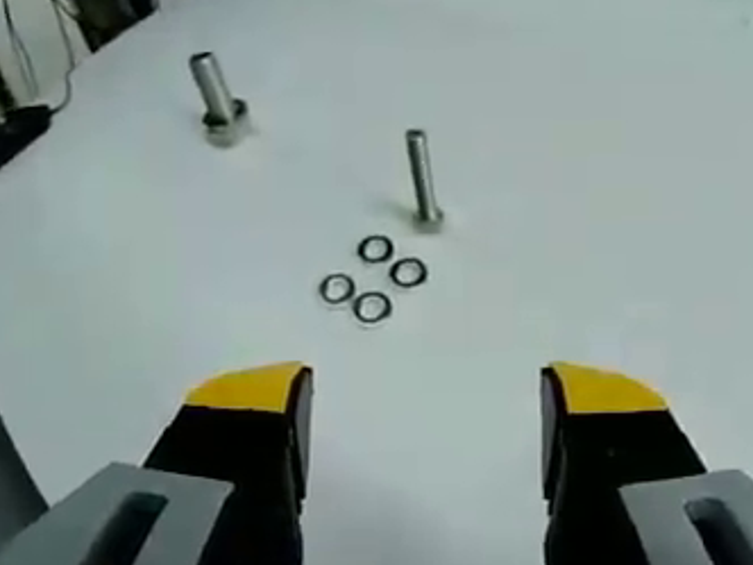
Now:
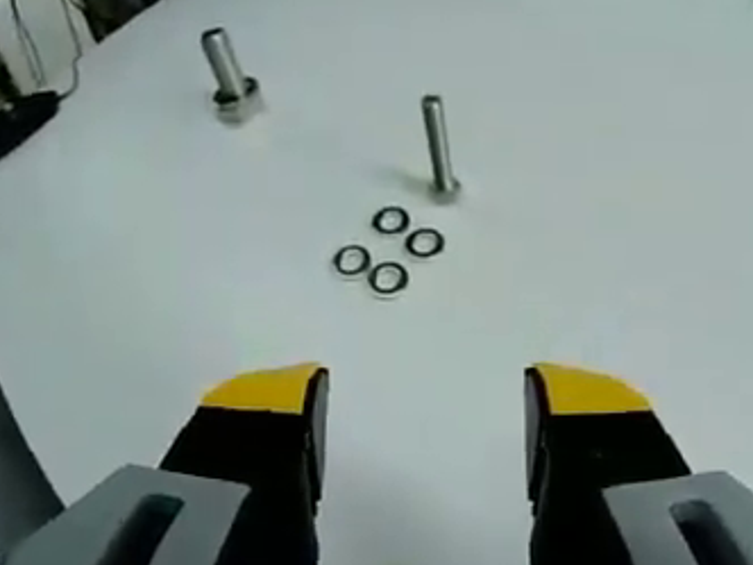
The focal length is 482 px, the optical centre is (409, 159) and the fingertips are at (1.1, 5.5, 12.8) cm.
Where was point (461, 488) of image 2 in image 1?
[456, 507]
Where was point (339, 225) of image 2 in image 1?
[325, 253]
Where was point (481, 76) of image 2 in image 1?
[472, 95]
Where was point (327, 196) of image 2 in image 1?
[314, 219]
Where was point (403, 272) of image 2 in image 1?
[387, 302]
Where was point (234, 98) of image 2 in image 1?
[223, 122]
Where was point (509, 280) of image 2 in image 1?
[493, 309]
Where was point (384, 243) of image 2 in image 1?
[368, 272]
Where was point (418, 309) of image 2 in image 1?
[403, 338]
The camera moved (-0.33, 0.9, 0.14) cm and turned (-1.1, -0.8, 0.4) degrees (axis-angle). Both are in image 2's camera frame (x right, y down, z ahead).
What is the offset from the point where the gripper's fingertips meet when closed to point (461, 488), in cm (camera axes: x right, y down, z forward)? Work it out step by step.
Match in image 1: (456, 507)
Lens distortion: too large to triangulate
Depth ≈ 13.7 cm
Right of the camera ≈ 1.8 cm
Down from the camera ≈ 11.4 cm
Offset = (right, down, depth) − fingertips = (1.8, 11.4, 13.7) − (1.1, 5.5, 12.8) = (0.7, 5.9, 0.9) cm
Between the fingers? no
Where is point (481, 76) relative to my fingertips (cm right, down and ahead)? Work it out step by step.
Match in image 1: (472, 95)
Lens distortion: too large to triangulate
Depth ≈ 31.1 cm
Right of the camera ≈ 4.8 cm
Down from the camera ≈ -5.5 cm
Offset = (right, down, depth) − fingertips = (4.8, -5.5, 31.1) − (1.1, 5.5, 12.8) = (3.7, -11.0, 18.3) cm
Between the fingers? no
